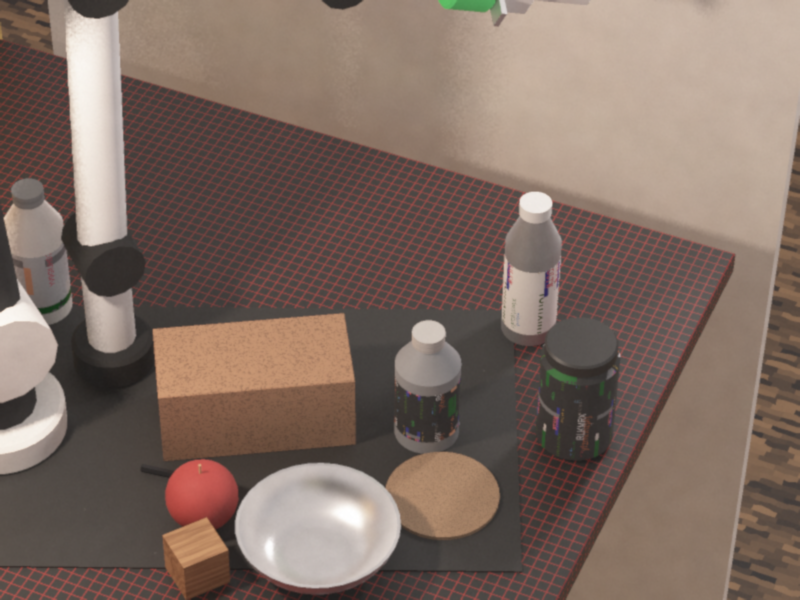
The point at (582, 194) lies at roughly 275 cm from the camera.
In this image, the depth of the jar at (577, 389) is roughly 224 cm.
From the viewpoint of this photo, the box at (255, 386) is 226 cm away.
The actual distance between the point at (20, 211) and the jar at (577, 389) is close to 56 cm.
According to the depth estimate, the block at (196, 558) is 216 cm from the camera.
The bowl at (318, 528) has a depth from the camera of 224 cm.
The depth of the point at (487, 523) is 225 cm.
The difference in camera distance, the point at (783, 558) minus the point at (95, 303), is 112 cm.
